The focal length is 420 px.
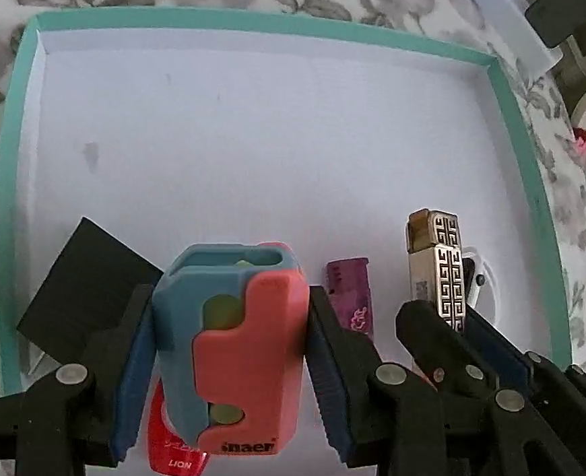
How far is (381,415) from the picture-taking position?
3.07 inches

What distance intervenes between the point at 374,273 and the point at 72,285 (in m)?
0.140

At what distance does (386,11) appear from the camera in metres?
0.260

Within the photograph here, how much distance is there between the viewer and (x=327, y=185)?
0.678 feet

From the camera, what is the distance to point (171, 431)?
133 mm

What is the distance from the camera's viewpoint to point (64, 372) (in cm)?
7.4

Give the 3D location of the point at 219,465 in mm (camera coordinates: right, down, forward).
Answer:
(-28, 102, 162)

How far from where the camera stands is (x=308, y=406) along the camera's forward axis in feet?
0.594

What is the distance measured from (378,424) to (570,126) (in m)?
0.378

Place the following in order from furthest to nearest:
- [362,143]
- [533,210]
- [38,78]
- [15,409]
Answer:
[533,210], [362,143], [38,78], [15,409]

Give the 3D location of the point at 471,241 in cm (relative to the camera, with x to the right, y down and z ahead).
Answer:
(10.9, 0.4, 23.5)

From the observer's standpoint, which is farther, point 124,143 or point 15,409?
point 124,143

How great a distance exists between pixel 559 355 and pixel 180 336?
0.789 ft

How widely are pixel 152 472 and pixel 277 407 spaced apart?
82 mm

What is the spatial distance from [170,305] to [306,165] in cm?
11.9

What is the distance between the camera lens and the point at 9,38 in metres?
0.160

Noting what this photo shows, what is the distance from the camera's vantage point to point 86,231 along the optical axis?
0.440 ft

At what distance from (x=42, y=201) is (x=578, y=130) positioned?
448 mm

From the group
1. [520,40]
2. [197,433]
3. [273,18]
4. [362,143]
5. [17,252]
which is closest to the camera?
[197,433]

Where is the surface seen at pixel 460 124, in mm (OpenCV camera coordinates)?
(114, -71, 253)

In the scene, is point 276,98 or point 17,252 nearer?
point 17,252

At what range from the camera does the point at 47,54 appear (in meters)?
0.167

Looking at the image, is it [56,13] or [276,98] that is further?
[276,98]
